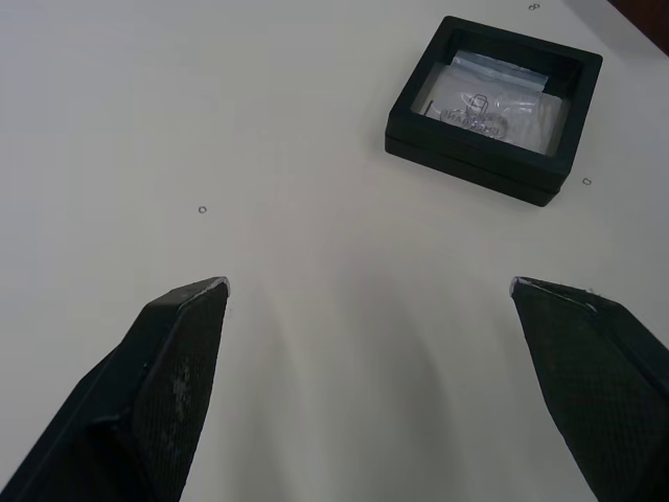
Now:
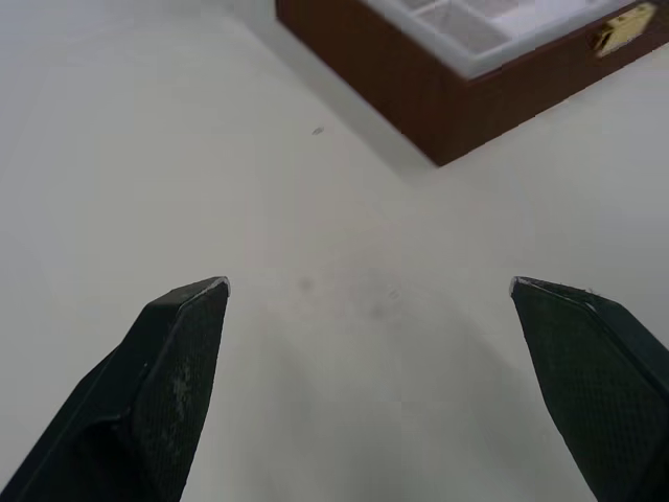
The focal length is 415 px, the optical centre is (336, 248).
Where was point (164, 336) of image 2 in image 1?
on the gripper
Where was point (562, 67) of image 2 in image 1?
out of view
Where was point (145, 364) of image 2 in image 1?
on the gripper
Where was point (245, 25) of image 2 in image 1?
out of view
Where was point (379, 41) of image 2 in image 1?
out of view
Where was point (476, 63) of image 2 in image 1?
out of view
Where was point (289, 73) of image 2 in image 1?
out of view
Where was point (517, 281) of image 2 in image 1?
on the gripper
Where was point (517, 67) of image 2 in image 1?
out of view
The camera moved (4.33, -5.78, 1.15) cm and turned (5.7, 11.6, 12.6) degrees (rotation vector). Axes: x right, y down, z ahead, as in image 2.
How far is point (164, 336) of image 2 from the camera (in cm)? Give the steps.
Same point in image 1: it moves with the camera, so can't triangulate
Depth by eye ≈ 6.7 cm
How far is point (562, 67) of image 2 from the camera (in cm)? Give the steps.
Same point in image 1: out of view, so can't triangulate
Depth by eye ≈ 21.7 cm
